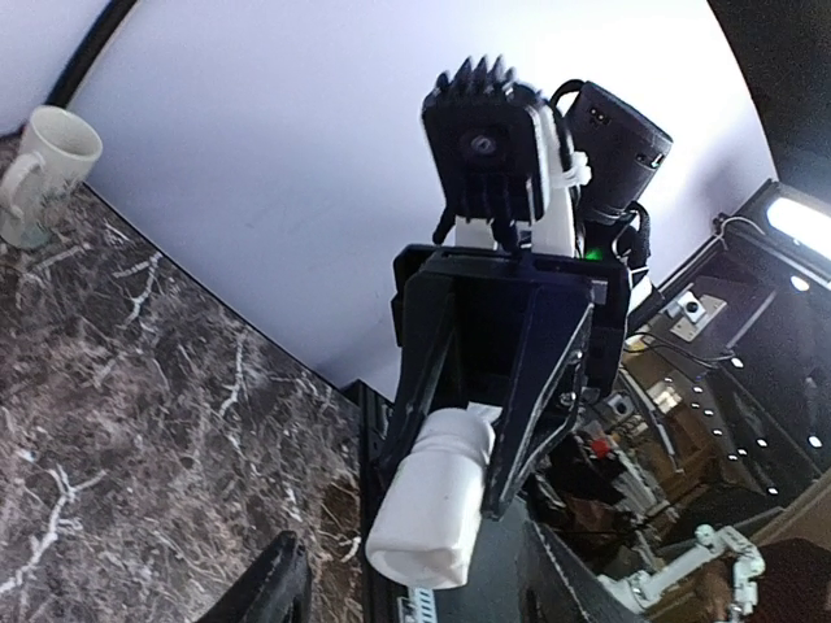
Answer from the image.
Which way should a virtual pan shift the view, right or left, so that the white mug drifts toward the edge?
Right

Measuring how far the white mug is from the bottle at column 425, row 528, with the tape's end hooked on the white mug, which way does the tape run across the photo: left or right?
Right

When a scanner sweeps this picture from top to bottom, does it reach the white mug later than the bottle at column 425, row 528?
No

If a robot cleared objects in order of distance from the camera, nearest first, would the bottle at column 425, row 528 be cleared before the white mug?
Yes

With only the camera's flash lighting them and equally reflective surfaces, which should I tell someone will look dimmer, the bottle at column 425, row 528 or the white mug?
The white mug

